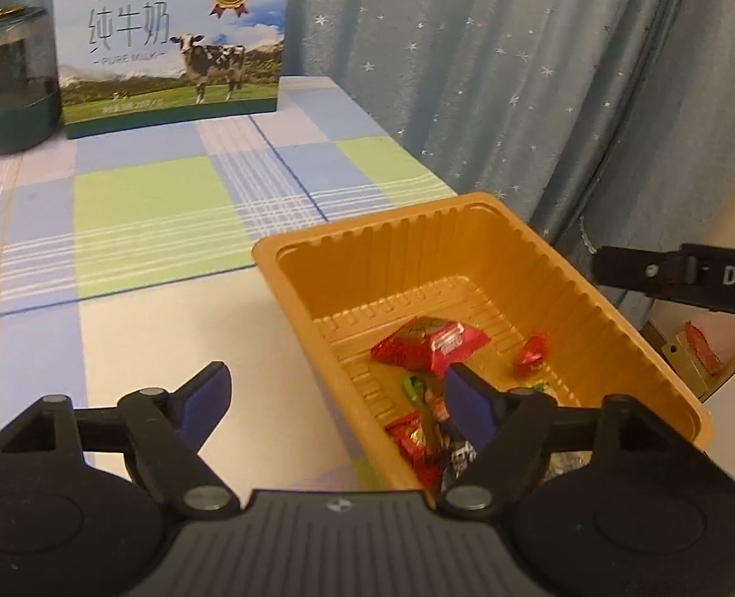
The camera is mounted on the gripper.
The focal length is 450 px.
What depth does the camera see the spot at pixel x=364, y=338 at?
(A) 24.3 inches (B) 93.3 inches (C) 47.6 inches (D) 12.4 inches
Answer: (D)
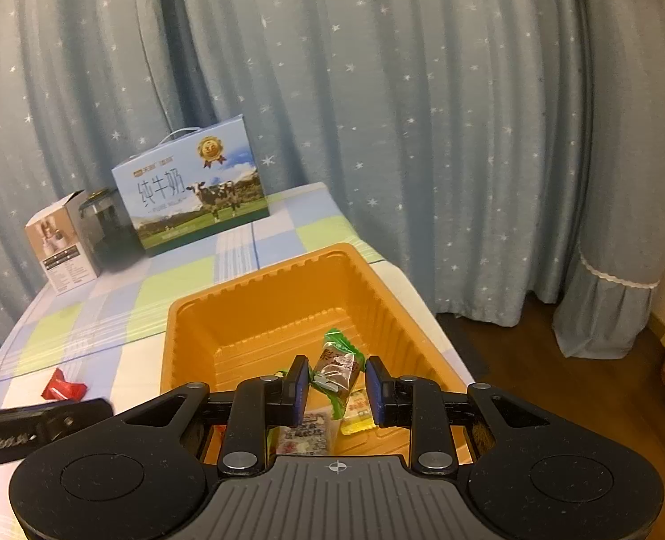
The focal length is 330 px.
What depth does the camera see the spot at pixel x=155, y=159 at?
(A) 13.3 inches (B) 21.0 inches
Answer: (B)
